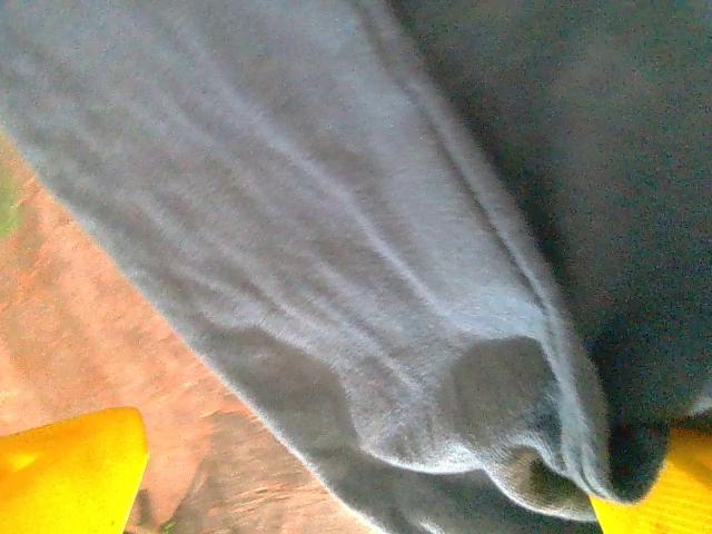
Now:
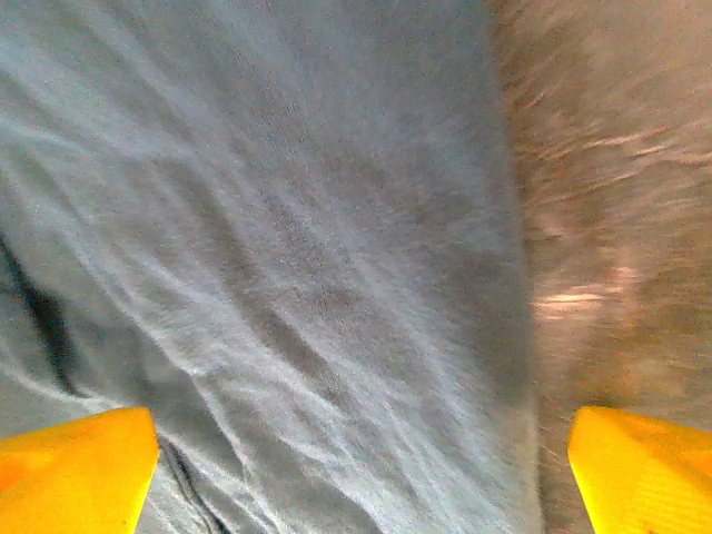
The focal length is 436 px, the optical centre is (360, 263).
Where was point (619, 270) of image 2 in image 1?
out of view
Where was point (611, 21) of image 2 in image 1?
out of view
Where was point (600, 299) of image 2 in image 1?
out of view
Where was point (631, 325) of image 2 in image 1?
out of view
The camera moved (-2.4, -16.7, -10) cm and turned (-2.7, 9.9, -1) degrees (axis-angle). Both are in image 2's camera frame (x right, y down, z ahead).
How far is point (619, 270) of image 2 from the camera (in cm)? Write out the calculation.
Match in image 1: out of view, so can't triangulate
Depth ≈ 7.9 cm
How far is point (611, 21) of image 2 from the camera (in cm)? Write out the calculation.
Match in image 1: out of view, so can't triangulate
Depth ≈ 6.2 cm
